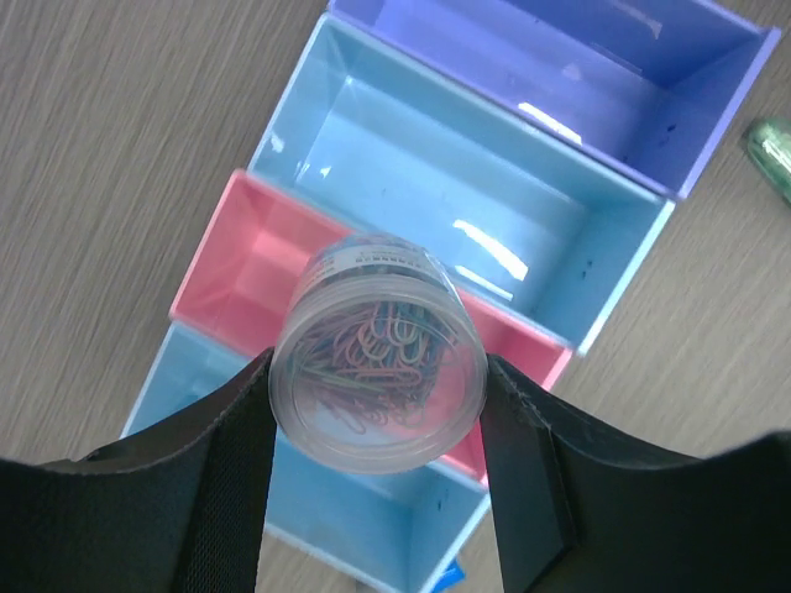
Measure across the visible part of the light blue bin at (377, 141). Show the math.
Physical size ≈ 16.6 cm
Opposite edges: (285, 90), (630, 279)
Size in the image = √((630 - 285)² + (279 - 90)²) = 393 px
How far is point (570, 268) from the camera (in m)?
0.262
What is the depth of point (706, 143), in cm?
19.4
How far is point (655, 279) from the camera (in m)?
0.280
